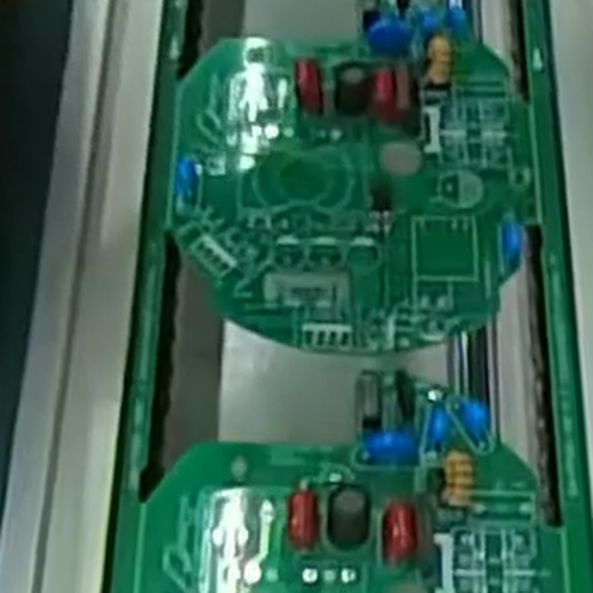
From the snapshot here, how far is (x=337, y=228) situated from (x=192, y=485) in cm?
6.7

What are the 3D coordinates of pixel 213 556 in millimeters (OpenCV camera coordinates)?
(-16, 52, 248)

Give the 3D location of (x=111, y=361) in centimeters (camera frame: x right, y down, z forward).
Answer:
(-3.9, 1.4, 26.6)

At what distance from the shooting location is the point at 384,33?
29.8cm

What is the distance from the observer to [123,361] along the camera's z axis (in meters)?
0.27

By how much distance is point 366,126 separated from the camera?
0.967 feet

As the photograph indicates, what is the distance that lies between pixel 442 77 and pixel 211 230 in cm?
6.8

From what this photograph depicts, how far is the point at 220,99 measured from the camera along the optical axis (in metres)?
0.30

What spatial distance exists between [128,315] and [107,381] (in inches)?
0.63

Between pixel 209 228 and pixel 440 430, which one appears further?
pixel 209 228

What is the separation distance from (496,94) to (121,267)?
100 mm

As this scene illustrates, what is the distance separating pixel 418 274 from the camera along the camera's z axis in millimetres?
277

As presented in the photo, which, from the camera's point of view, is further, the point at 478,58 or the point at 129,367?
the point at 478,58

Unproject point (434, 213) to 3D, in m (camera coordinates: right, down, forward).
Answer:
(0.032, -0.019, 0.284)

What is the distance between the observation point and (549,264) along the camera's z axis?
0.28 metres

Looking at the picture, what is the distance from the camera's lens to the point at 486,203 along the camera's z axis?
28.5 centimetres

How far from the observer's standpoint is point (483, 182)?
0.29m

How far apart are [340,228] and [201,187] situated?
0.03 meters

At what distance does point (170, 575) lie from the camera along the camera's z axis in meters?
0.25

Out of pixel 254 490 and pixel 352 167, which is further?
pixel 352 167
